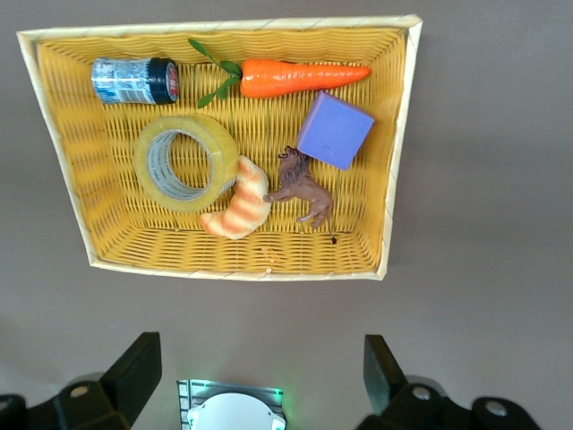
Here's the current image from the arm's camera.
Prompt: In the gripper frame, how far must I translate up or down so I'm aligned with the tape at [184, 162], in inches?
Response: 3.8 in up

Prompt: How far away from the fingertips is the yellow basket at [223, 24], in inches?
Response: About 11.5 in

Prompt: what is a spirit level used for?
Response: it's used to check whether a surface is perfectly horizontal or vertical.

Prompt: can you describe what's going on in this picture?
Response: a woven basket holding a handful of mixed items sits on a plain surface, seen from above. two dark gripper fingers reach in from the bottom of the view, with a white and green-lit device between them. nothing is being held right now.

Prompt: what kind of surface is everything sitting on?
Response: a plain grey surface

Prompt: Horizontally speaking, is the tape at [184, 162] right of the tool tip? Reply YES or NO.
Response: NO

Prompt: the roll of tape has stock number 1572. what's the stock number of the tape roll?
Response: 1572

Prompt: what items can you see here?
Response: basket, toy carrot, roll of tape, croissant-like item, brown animal figurine, purple block, small container with a black lid, gripper fingers

